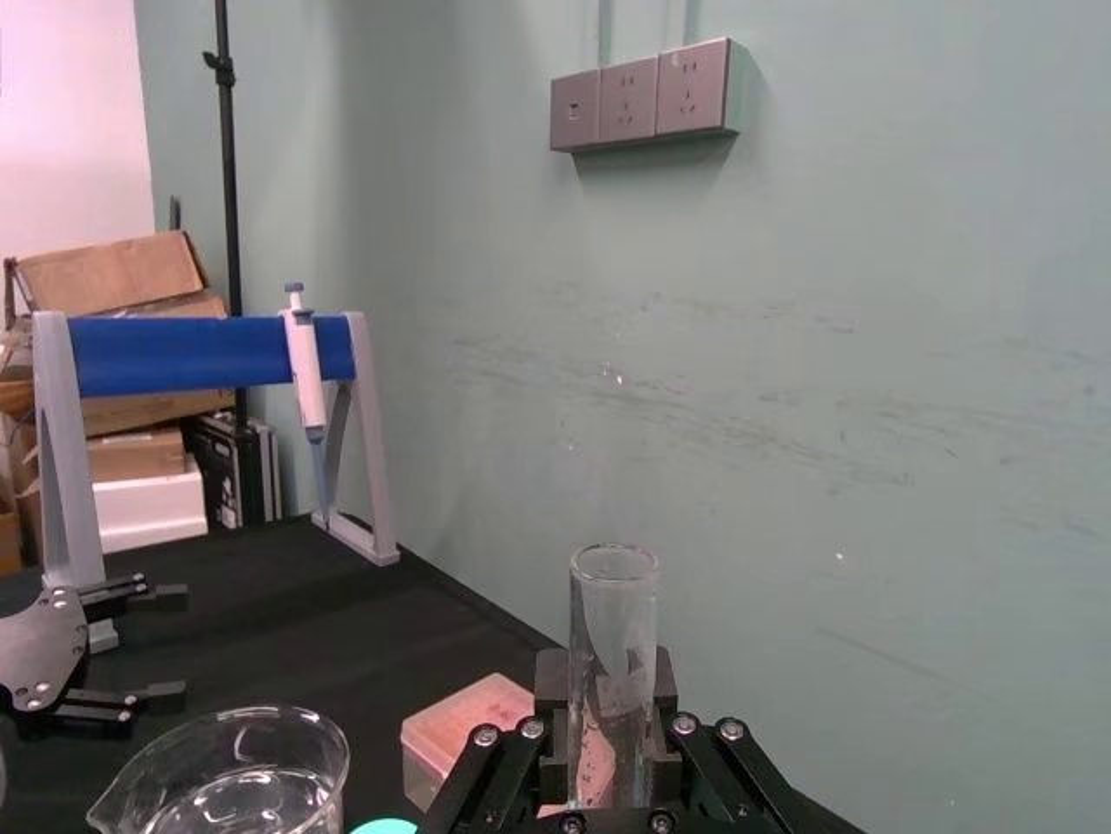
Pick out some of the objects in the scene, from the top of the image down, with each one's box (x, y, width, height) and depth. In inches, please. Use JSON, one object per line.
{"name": "black metal pole", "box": [203, 0, 44, 429], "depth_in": 39.7}
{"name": "grey wall socket", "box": [656, 38, 92, 98], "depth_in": 28.4}
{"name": "grey wall socket", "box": [599, 57, 59, 85], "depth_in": 31.2}
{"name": "grey wall socket", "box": [550, 70, 51, 81], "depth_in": 33.5}
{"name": "cardboard box", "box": [0, 231, 234, 205], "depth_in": 65.7}
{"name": "white pipette", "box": [281, 283, 49, 247], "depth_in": 26.9}
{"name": "cardboard box", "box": [24, 427, 162, 56], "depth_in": 65.9}
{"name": "cardboard box", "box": [0, 502, 24, 73], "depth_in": 73.6}
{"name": "clear plastic box", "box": [401, 674, 132, 137], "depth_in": 16.4}
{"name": "glass beaker", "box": [87, 705, 262, 129], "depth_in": 12.8}

